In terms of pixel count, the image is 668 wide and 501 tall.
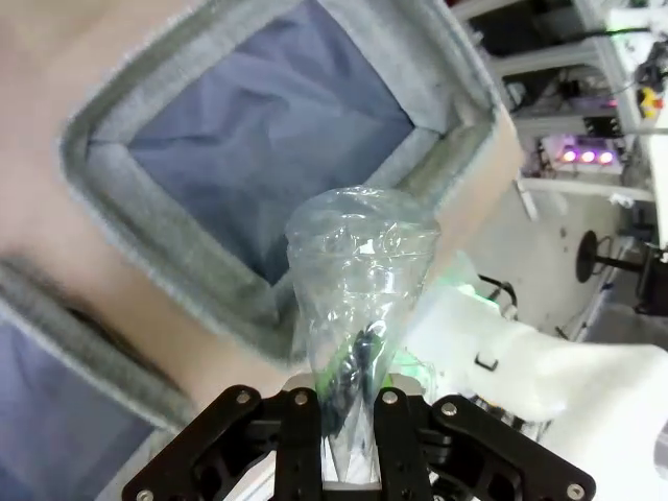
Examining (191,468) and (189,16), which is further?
(189,16)

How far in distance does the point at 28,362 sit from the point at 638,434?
1.800 ft

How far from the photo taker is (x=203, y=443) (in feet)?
0.294

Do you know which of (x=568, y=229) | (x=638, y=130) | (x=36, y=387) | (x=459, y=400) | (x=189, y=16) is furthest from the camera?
(x=568, y=229)

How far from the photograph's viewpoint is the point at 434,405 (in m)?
0.104

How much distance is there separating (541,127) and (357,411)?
160.9 cm

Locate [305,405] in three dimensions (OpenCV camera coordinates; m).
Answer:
(-0.010, 0.043, 0.104)

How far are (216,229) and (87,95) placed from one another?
0.481 feet

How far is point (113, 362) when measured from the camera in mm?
223

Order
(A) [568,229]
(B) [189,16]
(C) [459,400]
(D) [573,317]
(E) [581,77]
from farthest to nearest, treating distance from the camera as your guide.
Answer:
(D) [573,317] → (A) [568,229] → (E) [581,77] → (B) [189,16] → (C) [459,400]

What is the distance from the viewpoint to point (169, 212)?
0.259 meters

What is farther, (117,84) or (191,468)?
(117,84)

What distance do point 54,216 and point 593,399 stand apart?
0.513m

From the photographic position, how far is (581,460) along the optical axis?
27.6cm

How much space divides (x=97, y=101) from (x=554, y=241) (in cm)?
230.4

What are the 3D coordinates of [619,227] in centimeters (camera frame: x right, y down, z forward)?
(230.6, -23.7, 250.1)

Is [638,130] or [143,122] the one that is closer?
[143,122]

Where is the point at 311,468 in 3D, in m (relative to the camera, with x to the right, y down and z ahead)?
(-0.006, 0.050, 0.080)

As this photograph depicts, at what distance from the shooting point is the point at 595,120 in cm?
110.1

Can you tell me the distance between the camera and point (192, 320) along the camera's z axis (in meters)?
0.290

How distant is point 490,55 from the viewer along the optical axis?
1.310m

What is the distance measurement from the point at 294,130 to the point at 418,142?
0.401 feet

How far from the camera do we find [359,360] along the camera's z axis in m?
0.115
